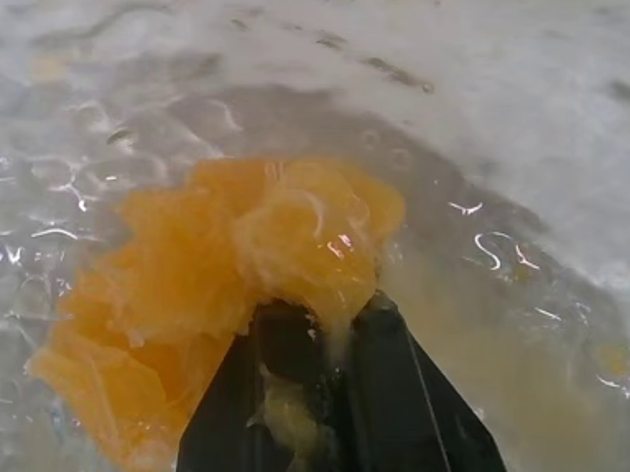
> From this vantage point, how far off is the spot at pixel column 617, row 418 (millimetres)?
105 mm, roughly.
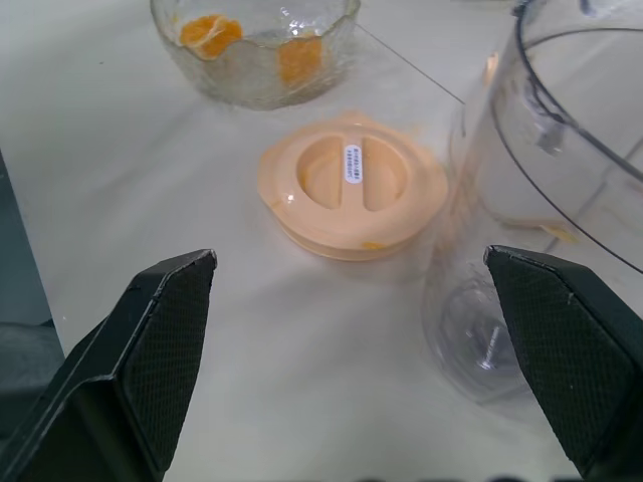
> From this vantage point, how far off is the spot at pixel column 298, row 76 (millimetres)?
341 mm, roughly.
